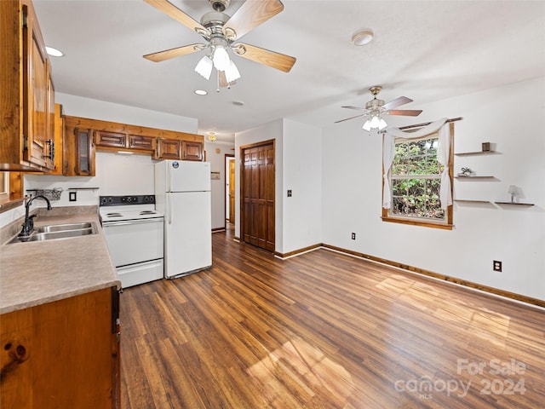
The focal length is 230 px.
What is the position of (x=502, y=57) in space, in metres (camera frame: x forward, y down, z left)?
(2.19, -1.39, -2.18)

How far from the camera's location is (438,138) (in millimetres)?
3414

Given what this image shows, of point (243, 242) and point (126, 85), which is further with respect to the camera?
point (243, 242)

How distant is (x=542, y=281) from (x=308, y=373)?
297cm

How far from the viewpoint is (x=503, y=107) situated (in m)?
2.83

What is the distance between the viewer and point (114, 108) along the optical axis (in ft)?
11.1

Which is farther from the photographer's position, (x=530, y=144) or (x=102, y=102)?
(x=102, y=102)

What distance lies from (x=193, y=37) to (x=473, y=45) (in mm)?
2383

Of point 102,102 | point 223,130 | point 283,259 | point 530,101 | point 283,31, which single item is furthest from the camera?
point 223,130

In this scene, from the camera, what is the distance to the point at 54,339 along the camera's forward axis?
3.12 ft

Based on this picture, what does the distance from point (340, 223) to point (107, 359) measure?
422 cm

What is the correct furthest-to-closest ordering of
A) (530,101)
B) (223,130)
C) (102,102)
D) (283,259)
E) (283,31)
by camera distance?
1. (223,130)
2. (283,259)
3. (102,102)
4. (530,101)
5. (283,31)

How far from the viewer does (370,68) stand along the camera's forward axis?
239 cm

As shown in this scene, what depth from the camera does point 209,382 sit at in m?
1.64

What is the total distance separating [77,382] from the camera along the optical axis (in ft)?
3.25

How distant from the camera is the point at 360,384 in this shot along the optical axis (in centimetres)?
162

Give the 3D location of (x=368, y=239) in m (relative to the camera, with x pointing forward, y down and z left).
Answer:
(4.23, 0.65, -1.75)

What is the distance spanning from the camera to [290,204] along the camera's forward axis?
4.45m

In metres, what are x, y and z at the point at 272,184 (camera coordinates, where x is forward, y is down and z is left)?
(4.53, -0.39, -0.01)

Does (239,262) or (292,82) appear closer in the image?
(292,82)

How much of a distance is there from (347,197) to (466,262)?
203 centimetres

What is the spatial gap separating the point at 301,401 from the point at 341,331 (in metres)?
0.85

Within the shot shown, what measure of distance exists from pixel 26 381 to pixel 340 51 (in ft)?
9.31
